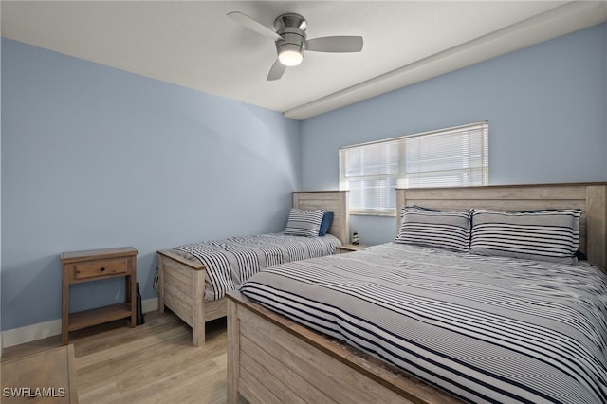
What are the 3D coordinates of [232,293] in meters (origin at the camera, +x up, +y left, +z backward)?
(-0.54, 0.42, -1.67)

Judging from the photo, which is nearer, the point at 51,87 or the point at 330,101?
the point at 51,87

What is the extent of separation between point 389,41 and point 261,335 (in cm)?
240

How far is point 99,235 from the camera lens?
2719 mm

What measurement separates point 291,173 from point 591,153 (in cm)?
331

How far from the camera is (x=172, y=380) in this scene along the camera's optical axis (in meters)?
1.87

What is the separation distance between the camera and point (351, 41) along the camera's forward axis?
6.58ft

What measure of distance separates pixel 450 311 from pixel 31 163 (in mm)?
3256

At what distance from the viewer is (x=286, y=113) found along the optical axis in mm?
4230

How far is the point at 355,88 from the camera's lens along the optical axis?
327 cm

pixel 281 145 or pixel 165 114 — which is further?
pixel 281 145

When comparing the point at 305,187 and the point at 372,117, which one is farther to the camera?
the point at 305,187

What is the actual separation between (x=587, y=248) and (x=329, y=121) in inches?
120

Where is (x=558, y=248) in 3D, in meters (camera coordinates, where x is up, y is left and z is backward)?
(-0.30, -1.63, -1.79)

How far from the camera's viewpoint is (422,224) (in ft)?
8.13

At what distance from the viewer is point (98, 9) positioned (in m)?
1.92

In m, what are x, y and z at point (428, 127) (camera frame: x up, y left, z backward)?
(0.80, -1.34, -3.01)

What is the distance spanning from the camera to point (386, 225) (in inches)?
135

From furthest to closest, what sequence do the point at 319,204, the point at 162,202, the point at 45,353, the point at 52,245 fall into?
1. the point at 319,204
2. the point at 162,202
3. the point at 52,245
4. the point at 45,353

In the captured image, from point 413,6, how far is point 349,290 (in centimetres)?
195

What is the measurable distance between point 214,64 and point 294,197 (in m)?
2.21

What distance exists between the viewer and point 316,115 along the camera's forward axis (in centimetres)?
427

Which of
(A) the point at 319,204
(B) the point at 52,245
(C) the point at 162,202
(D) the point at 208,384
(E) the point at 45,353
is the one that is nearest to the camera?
(E) the point at 45,353
